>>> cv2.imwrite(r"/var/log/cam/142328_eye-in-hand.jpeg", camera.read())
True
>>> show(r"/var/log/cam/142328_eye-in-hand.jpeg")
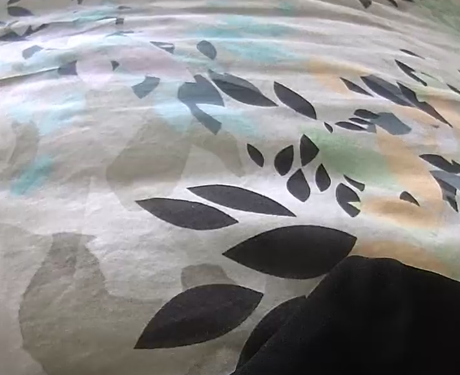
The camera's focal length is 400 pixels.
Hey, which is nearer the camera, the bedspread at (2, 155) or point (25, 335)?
Point (25, 335).
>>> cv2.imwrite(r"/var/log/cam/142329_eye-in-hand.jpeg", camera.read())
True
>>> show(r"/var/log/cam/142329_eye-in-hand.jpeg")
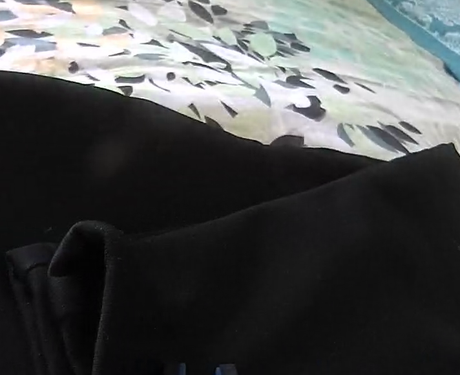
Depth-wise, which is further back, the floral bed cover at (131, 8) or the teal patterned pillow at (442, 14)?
The teal patterned pillow.
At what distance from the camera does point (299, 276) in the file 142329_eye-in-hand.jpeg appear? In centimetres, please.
15.0 cm.
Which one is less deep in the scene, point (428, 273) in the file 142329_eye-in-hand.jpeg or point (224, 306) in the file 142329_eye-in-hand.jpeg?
Point (224, 306) in the file 142329_eye-in-hand.jpeg.
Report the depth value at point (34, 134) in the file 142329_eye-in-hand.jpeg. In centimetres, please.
14.1 cm.
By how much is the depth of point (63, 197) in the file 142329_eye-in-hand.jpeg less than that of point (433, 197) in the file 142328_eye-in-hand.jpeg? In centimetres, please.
4.0 cm.
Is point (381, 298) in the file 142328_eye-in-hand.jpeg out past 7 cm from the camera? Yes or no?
Yes.
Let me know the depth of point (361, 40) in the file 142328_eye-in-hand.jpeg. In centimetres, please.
31.1 cm.
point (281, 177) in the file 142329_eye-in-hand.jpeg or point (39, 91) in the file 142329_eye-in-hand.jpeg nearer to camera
Point (39, 91) in the file 142329_eye-in-hand.jpeg.
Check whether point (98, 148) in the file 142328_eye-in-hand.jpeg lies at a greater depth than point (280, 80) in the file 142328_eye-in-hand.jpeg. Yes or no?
No.
